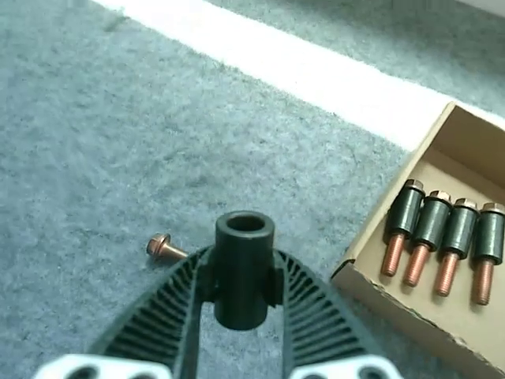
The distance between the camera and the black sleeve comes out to 102 mm.
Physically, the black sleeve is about 37 mm in length.
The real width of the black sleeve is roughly 19 mm.
